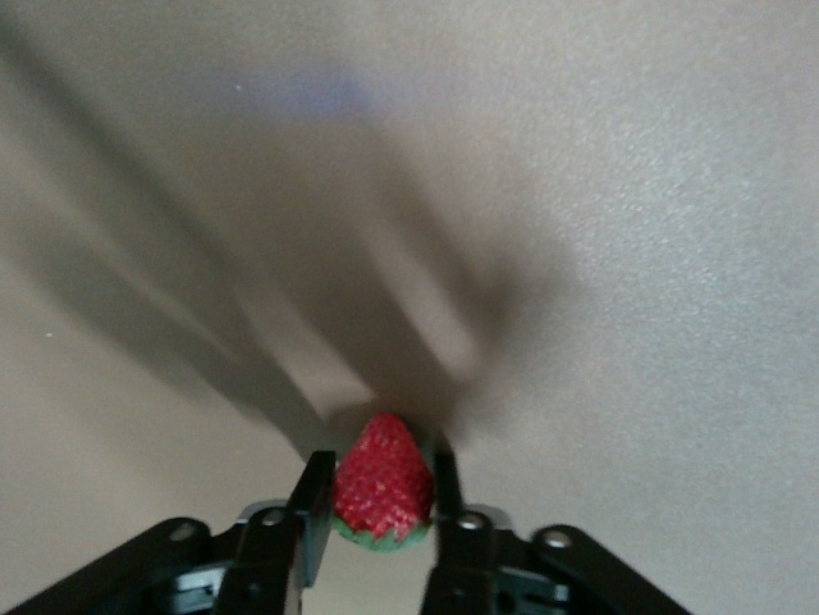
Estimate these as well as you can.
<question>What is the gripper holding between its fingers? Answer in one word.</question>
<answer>Strawberry</answer>
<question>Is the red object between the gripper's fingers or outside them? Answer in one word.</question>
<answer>Between</answer>
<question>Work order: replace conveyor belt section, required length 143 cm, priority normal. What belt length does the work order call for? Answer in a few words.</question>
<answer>143 cm</answer>
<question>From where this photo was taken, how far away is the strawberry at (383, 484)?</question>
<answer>The strawberry at (383, 484) sits about 13.5 centimeters away.</answer>
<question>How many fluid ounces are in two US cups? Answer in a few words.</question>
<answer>16 fluid ounces</answer>
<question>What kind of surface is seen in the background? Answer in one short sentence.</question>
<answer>It is a plain, smooth, light greyish-beige surface.</answer>
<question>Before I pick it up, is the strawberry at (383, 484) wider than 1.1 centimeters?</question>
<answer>yes</answer>
